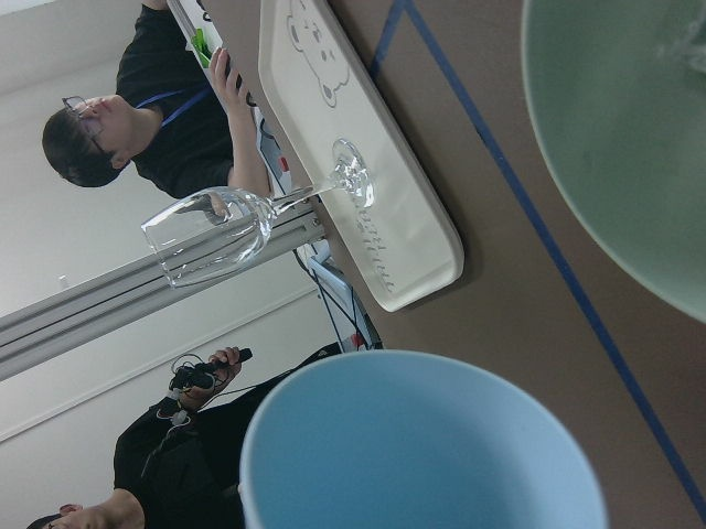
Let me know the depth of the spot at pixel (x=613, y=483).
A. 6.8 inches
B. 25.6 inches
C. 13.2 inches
C.

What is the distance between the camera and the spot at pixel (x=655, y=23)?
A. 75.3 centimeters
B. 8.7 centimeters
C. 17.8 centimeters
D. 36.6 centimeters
C.

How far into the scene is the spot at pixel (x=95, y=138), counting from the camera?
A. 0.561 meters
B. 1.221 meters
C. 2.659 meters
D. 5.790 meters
B.

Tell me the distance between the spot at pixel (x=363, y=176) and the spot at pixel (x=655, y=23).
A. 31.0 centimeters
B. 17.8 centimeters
A.

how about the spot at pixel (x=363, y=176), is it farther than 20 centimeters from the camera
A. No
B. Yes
B.

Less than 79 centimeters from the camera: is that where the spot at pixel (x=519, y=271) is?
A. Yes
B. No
A.

